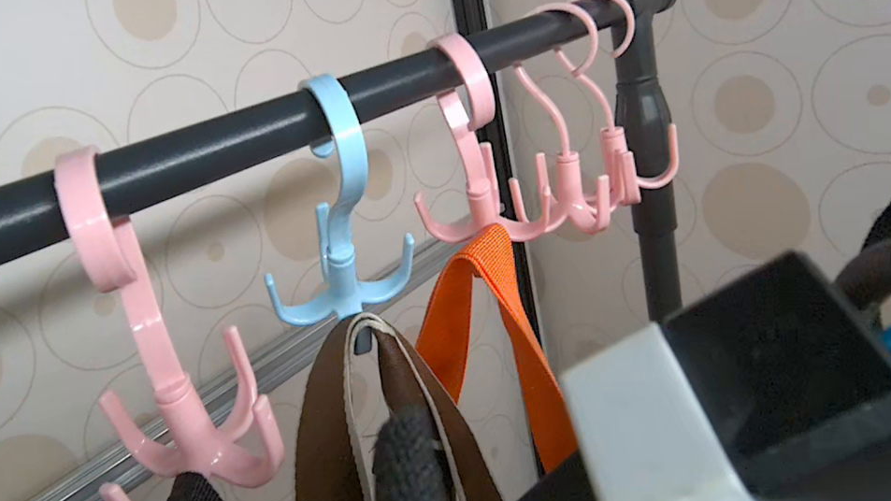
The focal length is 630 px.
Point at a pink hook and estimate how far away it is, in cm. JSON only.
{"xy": [107, 245], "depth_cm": 16.6}
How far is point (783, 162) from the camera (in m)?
0.65
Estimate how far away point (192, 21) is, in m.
0.59
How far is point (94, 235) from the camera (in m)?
0.17
